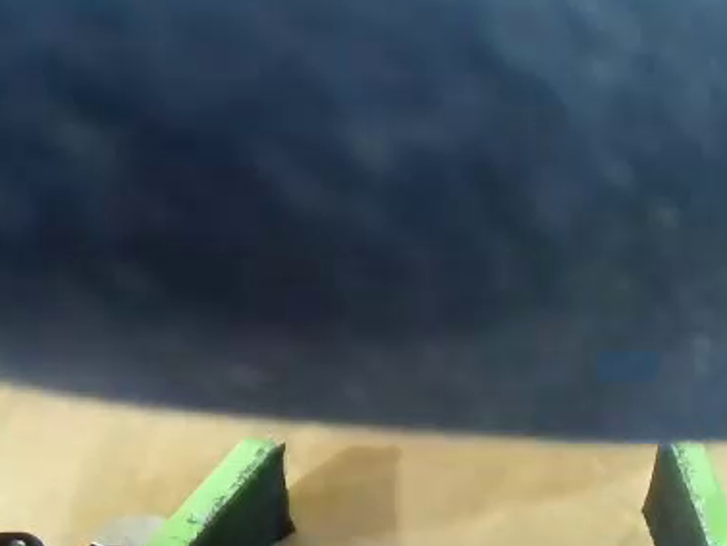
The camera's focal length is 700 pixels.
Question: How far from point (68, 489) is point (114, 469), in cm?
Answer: 2.2 centimeters

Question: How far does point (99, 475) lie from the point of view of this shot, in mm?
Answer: 221 millimeters

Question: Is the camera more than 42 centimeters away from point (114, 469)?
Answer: No

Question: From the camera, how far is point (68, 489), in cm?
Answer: 22.4 centimeters

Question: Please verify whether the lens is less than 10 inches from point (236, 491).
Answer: Yes

